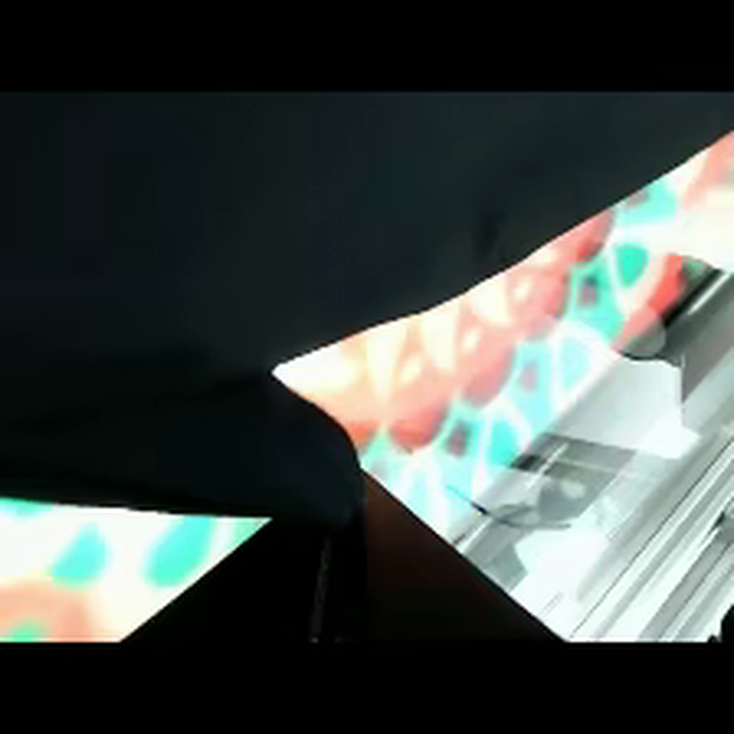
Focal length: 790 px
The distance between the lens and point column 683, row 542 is 44.5 cm.
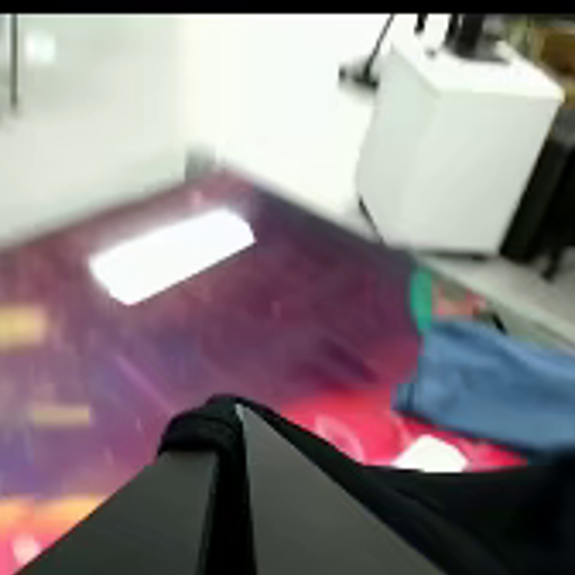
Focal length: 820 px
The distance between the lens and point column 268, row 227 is 137.9 cm.
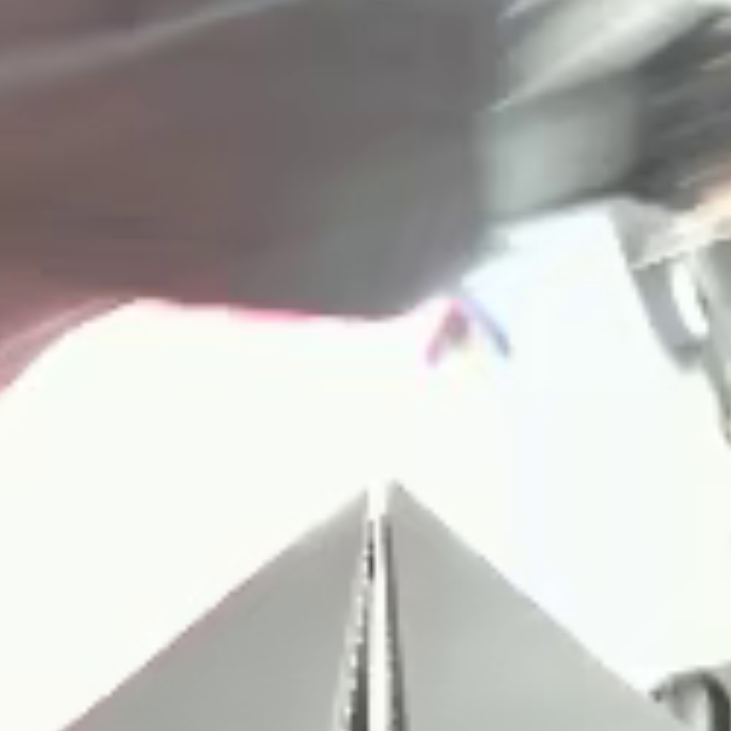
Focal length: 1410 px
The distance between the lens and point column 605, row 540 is 107.3 cm.
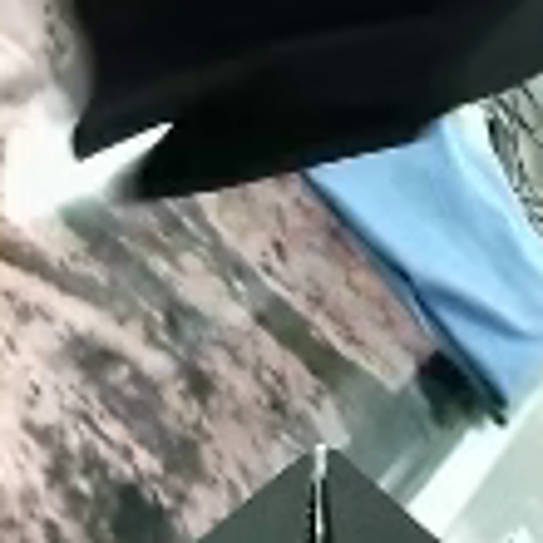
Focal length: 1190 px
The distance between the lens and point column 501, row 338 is 103.3 cm.
